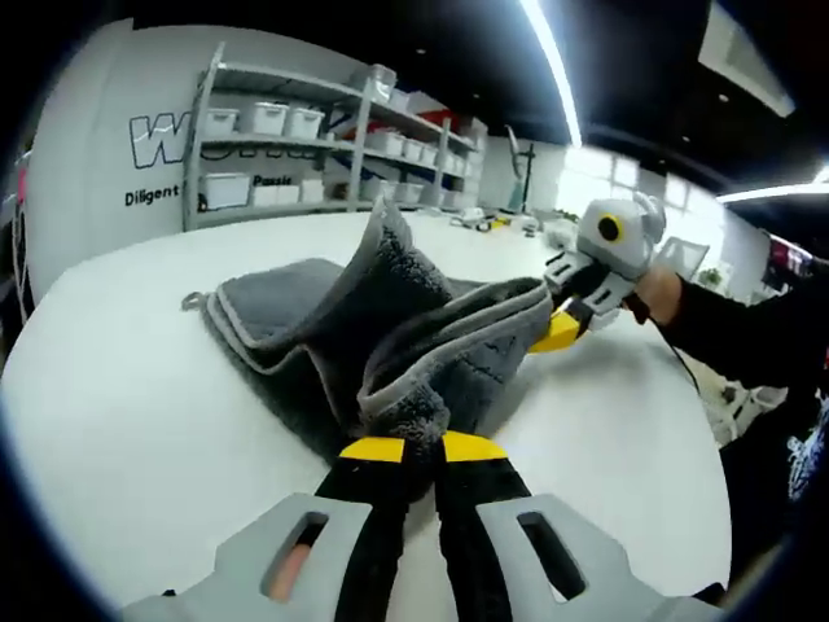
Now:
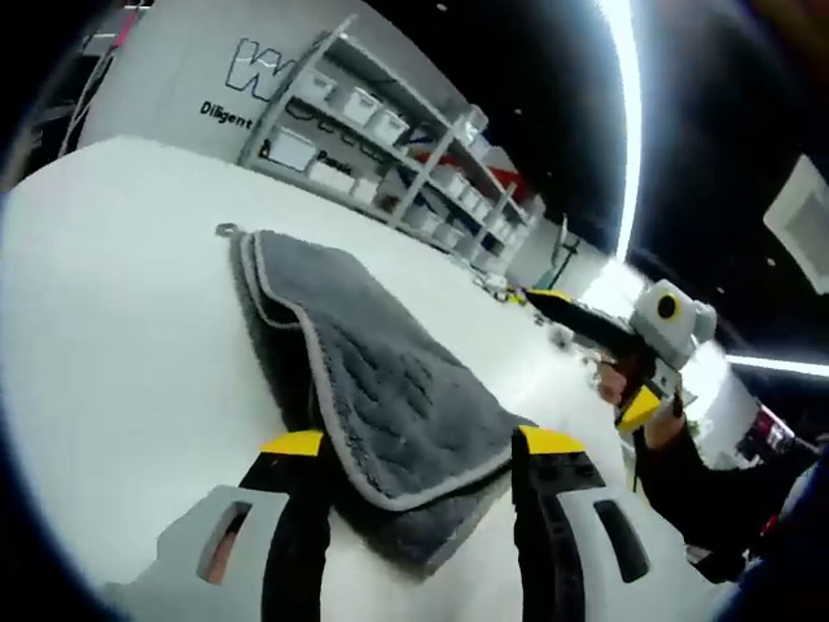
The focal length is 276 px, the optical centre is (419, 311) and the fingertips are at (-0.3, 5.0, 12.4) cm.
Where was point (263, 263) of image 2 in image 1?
[236, 316]
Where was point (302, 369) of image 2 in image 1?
[320, 397]
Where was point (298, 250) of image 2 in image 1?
[266, 284]
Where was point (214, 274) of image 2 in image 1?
[195, 349]
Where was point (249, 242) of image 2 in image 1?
[215, 303]
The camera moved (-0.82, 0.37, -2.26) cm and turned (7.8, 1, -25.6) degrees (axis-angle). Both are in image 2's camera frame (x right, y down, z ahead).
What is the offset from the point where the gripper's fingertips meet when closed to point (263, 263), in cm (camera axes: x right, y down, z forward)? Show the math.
Same point in image 1: (236, 316)
Lens distortion: too large to triangulate
Depth ≈ 21.5 cm
Right of the camera ≈ -13.9 cm
Down from the camera ≈ -4.2 cm
From the fingertips = (right, down, depth) − fingertips = (-13.9, -4.2, 21.5) − (-0.3, 5.0, 12.4) = (-13.6, -9.2, 9.1) cm
Is that point where the fingertips would close? no
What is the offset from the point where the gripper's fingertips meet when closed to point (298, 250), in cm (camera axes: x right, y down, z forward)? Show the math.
Same point in image 1: (266, 284)
Lens distortion: too large to triangulate
Depth ≈ 27.9 cm
Right of the camera ≈ -13.4 cm
Down from the camera ≈ -6.7 cm
From the fingertips = (right, down, depth) − fingertips = (-13.4, -6.7, 27.9) − (-0.3, 5.0, 12.4) = (-13.1, -11.7, 15.5) cm
Is that point where the fingertips would close? no
